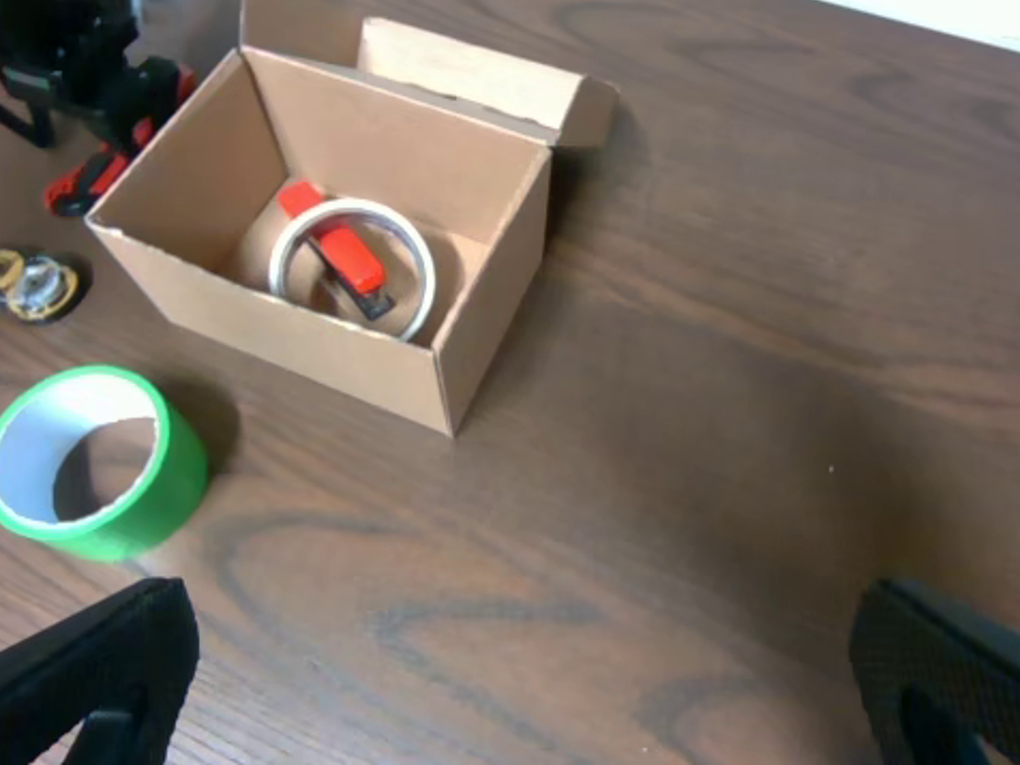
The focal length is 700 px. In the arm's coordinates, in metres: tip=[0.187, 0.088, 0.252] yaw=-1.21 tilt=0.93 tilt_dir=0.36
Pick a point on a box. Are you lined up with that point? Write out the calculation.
Box: pixel (356, 103)
Going straight down, the gripper lands at: (517, 721)
Gap right in the image ≈ -0.094 m
Gap up in the image ≈ 0.308 m
Image right, in the arm's axes = (cos(yaw), sin(yaw)) = (cos(-1.21), sin(-1.21)) = (0.353, -0.936)
Image up, in the arm's axes = (-sin(yaw), cos(yaw)) = (0.936, 0.353)
Move = gap right × image right + gap up × image up = -0.094 × (0.353, -0.936) + 0.308 × (0.936, 0.353) = (0.255, 0.197) m
New position = tip + move = (0.187, 0.088) + (0.255, 0.197) = (0.442, 0.285) m
Length of the move = √(0.255² + 0.197²) = 0.322 m
Lined up (within 0.02 m)? 0.322 ≥ 0.02, so no
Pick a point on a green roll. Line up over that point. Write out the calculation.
Green roll: pixel (93, 397)
Going straight down, the gripper lands at: (517, 721)
Gap right in the image ≈ -0.228 m
Gap up in the image ≈ 0.150 m
Image right, in the arm's axes = (cos(yaw), sin(yaw)) = (cos(-1.21), sin(-1.21)) = (0.353, -0.936)
Image up, in the arm's axes = (-sin(yaw), cos(yaw)) = (0.936, 0.353)
Move = gap right × image right + gap up × image up = -0.228 × (0.353, -0.936) + 0.150 × (0.936, 0.353) = (0.060, 0.266) m
New position = tip + move = (0.187, 0.088) + (0.060, 0.266) = (0.247, 0.354) m
Length of the move = √(0.060² + 0.266²) = 0.273 m
Already lined up (within 0.02 m)? 0.273 ≥ 0.02, so no
